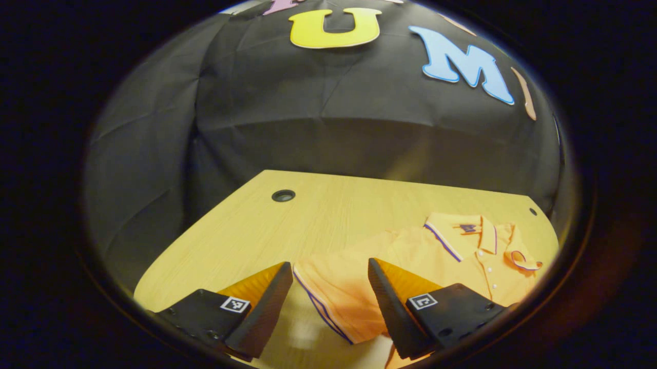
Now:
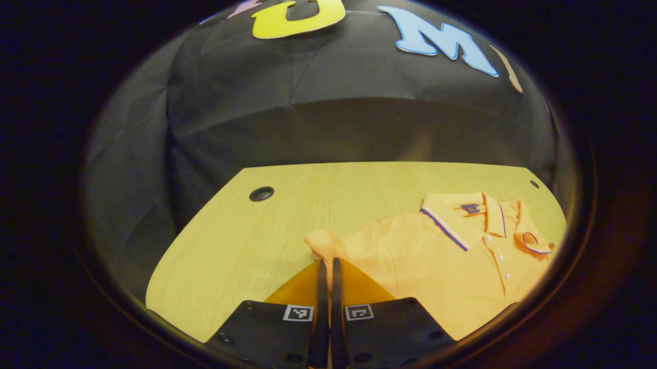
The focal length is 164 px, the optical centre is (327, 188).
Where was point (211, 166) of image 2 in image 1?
[233, 163]
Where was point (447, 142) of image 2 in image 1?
[455, 168]
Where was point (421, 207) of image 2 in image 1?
[425, 223]
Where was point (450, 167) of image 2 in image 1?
[455, 191]
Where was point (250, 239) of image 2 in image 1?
[270, 234]
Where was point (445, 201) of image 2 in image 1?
[446, 219]
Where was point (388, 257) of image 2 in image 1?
[394, 260]
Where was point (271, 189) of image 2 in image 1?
[292, 193]
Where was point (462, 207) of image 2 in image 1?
[460, 226]
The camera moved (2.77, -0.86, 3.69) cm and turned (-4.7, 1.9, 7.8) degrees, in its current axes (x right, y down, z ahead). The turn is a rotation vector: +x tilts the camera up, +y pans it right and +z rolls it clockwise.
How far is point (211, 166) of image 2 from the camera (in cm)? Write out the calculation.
Same point in image 1: (233, 163)
Lens distortion: too large to triangulate
Estimated depth: about 53.0 cm
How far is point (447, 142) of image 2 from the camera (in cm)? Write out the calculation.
Same point in image 1: (455, 168)
Lens distortion: too large to triangulate
Estimated depth: about 35.9 cm
